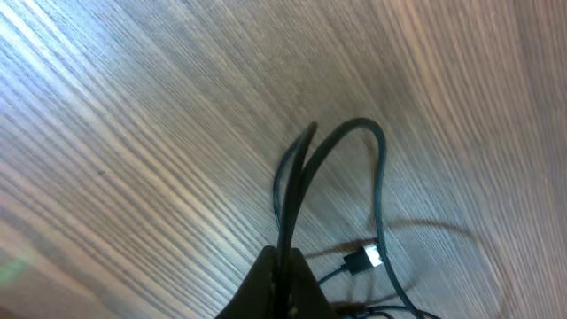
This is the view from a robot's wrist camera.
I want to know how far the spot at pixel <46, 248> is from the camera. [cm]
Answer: 19.0
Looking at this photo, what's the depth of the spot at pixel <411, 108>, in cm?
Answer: 15.0
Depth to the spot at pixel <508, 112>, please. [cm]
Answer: 15.3
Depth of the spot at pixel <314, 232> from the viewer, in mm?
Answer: 191
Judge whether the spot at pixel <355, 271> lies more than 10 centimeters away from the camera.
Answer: Yes.
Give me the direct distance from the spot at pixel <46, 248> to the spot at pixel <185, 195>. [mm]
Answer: 108
